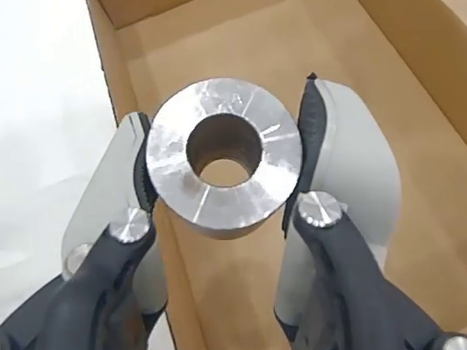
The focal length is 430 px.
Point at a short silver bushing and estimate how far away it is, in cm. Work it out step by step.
Position in the image: (220, 118)
Edge pixels: (169, 99), (278, 208)
Apparent span = sqrt((278 - 169)^2 + (208 - 99)^2) = 154 px
Actual span: about 4.0 cm
Depth = focal length * actual span / apparent span = 430 * 4.0 / 154 = 11.2 cm
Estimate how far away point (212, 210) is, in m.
0.104
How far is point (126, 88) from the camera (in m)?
0.314
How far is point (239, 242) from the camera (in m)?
0.272
